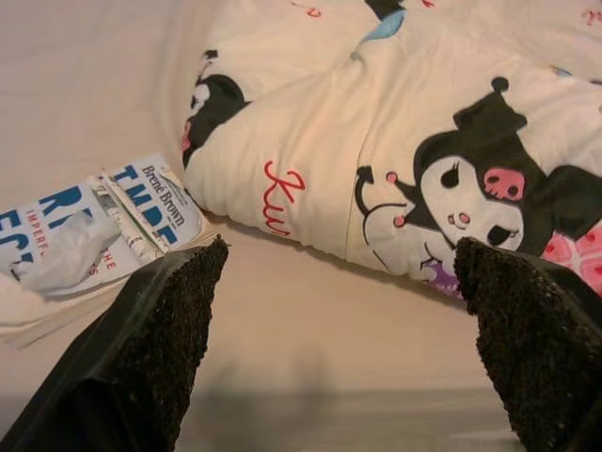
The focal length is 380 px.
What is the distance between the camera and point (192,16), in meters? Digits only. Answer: 0.647
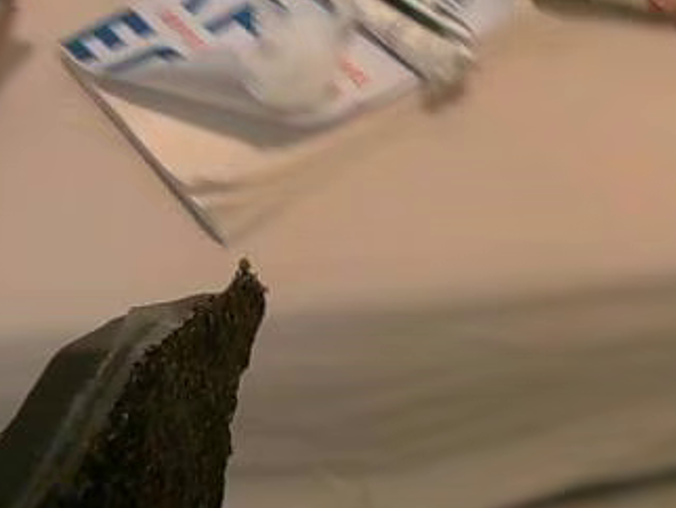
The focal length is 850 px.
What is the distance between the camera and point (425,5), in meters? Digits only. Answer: 0.432
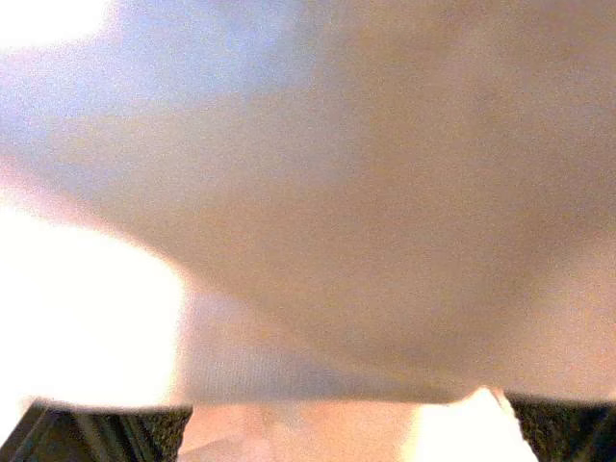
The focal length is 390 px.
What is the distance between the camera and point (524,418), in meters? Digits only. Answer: 0.077
